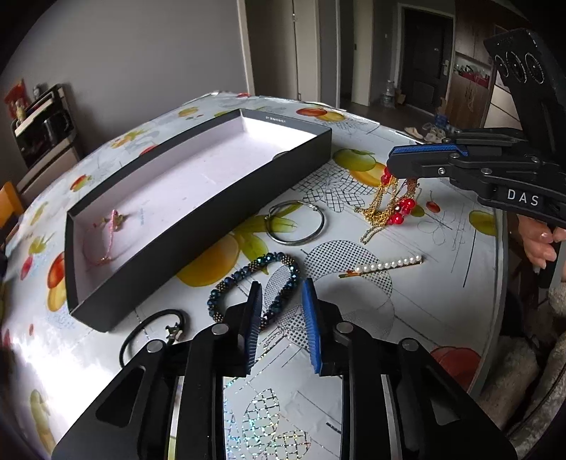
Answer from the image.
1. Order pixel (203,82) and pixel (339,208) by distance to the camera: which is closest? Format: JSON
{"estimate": "pixel (339,208)"}
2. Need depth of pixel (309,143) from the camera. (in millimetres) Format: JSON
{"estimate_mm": 196}
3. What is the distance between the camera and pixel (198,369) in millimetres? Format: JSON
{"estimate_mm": 55}
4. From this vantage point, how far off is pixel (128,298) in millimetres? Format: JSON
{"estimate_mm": 125}
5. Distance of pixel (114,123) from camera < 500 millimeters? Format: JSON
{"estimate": false}
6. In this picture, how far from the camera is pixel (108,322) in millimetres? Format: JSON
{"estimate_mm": 116}
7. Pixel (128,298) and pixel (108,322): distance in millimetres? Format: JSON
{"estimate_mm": 30}
